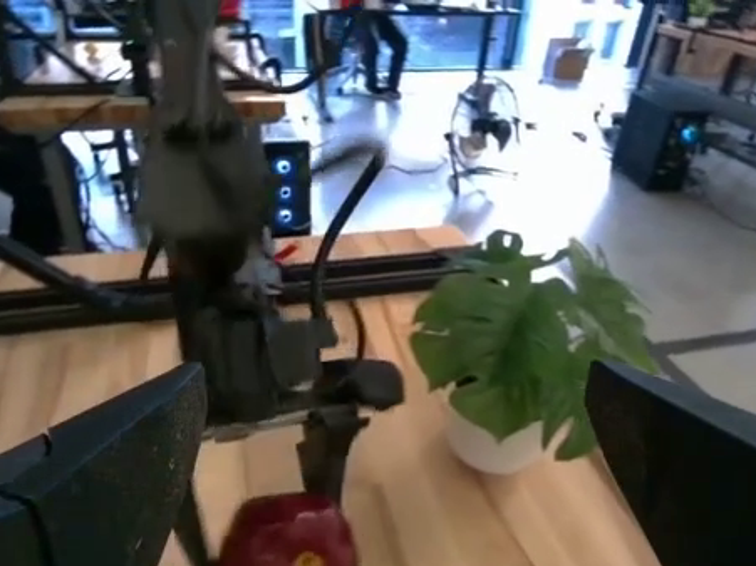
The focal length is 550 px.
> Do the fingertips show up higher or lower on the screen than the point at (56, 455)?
higher
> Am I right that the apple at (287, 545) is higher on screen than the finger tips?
no
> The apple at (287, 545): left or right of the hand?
left
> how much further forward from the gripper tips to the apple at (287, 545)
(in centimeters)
9.6 cm
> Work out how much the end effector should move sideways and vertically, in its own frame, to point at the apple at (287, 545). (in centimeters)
left 4.4 cm / down 13.7 cm
